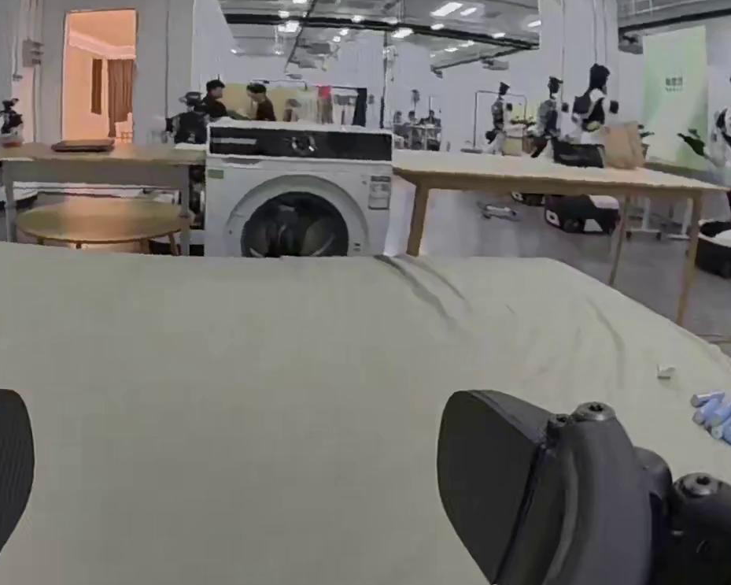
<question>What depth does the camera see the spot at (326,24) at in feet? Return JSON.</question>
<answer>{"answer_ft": 22.6}</answer>
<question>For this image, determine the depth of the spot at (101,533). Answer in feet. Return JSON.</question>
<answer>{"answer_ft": 0.9}</answer>
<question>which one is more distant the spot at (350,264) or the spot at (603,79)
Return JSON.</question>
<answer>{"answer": "spot at (603,79)"}</answer>
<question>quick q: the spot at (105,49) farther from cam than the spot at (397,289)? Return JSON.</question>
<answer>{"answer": true}</answer>
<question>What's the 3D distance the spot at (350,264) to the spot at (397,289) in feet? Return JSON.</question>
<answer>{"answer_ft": 0.5}</answer>
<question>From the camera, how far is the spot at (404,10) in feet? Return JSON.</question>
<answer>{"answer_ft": 24.2}</answer>
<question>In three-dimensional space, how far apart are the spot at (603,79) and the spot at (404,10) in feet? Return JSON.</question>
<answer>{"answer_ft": 17.1}</answer>
